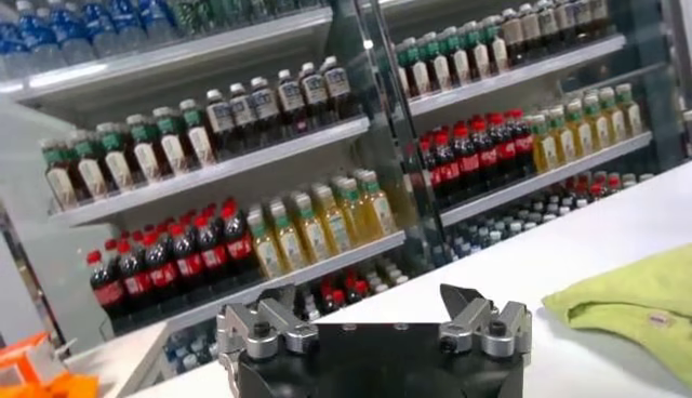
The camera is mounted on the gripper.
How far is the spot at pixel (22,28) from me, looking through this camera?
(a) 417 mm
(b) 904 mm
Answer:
(b)
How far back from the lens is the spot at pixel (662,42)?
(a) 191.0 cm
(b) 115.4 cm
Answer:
(b)
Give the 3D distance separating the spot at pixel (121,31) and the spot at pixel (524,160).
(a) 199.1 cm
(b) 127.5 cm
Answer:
(b)
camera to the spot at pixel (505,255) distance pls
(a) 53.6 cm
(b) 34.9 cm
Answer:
(a)
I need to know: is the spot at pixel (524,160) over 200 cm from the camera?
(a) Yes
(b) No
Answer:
(b)
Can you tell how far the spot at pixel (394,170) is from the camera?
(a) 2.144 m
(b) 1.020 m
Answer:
(b)
